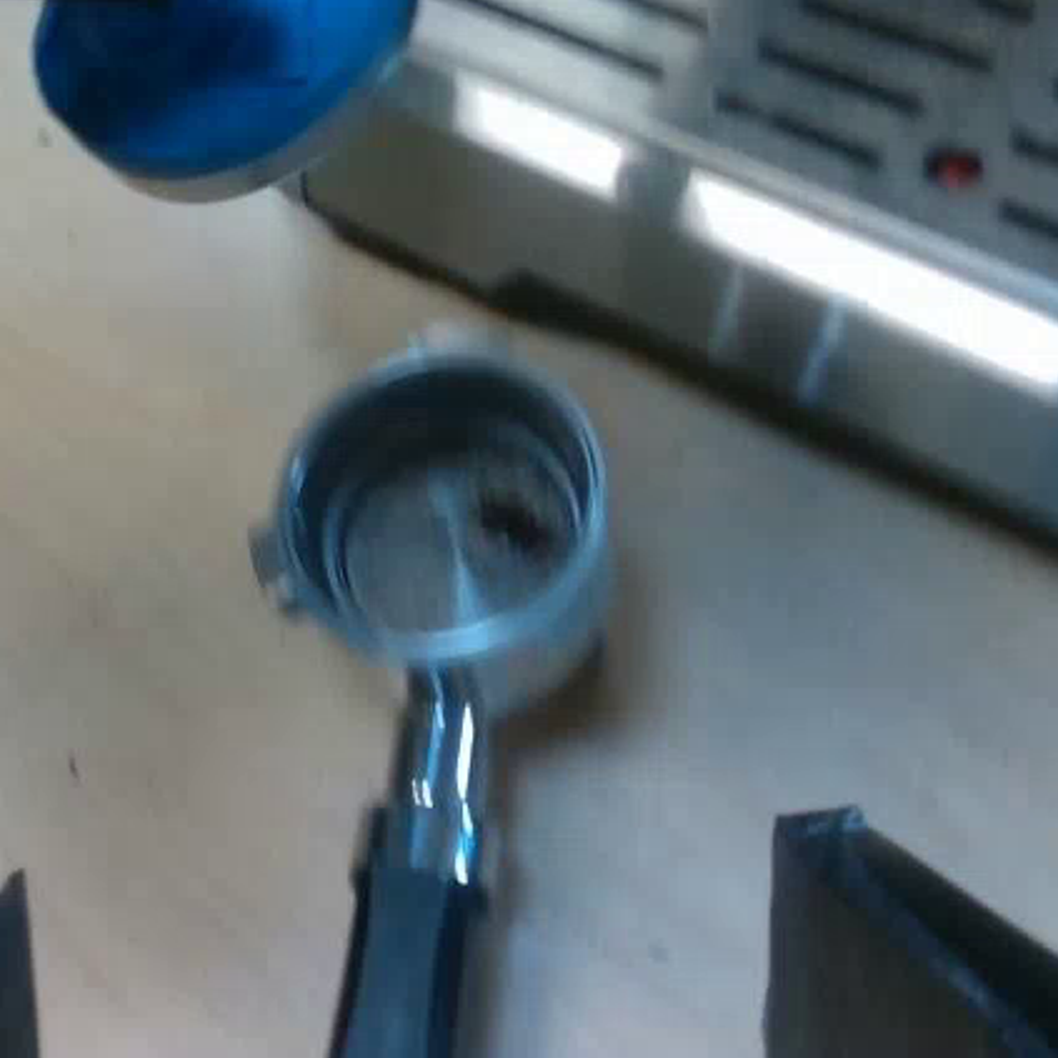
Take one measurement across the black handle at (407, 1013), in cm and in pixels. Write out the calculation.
True size: about 2.0 cm
Opposite edges: (341, 1002), (455, 1022)
Size in the image = sqrt((455 - 341)^2 + (1022 - 1002)^2) = 116 px
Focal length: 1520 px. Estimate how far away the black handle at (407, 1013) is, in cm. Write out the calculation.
Depth = focal length * true size / size in the image = 1520 * 2.0 / 116 = 26.2 cm
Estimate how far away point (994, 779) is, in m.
0.293
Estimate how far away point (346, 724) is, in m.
0.325
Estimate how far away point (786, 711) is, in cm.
30.8
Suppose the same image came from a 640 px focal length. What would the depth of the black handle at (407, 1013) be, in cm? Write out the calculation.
Depth = focal length * true size / size in the image = 640 * 2.0 / 116 = 11.0 cm
